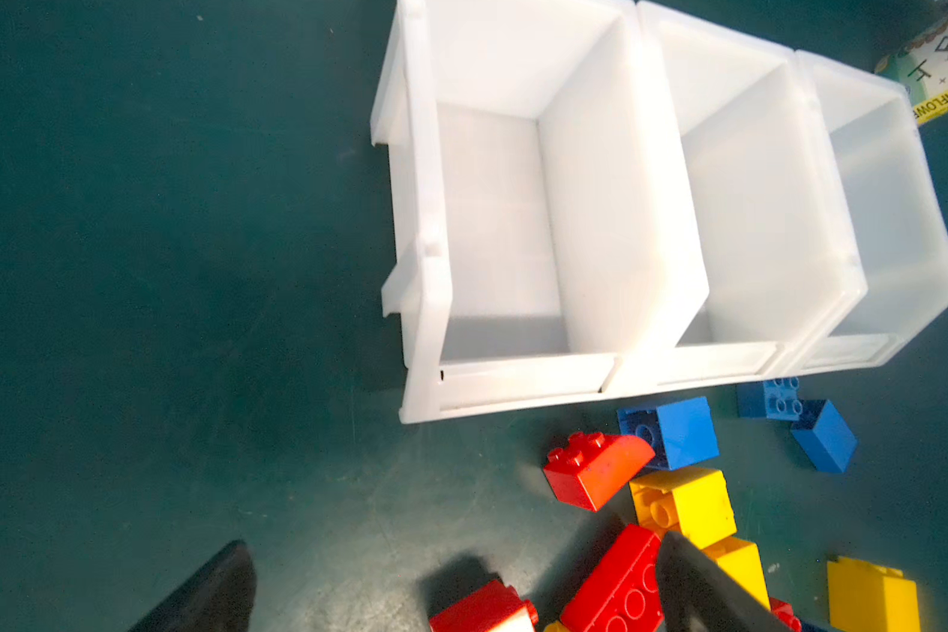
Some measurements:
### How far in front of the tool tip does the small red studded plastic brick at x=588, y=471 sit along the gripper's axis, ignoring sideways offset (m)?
0.080 m

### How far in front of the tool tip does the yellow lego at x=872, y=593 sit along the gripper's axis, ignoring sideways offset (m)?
0.091 m

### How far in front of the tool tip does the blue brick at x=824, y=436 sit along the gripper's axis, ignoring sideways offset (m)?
0.152 m

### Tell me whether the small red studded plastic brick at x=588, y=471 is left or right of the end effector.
right

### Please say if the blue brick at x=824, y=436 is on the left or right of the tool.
right

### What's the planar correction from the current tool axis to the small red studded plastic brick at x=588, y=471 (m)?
0.068 m to the right, 0.067 m down

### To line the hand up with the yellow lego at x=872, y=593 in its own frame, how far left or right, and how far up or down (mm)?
277 mm to the right, 186 mm down

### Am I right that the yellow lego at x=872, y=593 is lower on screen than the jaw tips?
yes

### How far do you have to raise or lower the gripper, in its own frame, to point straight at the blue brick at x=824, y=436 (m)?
0.116 m down

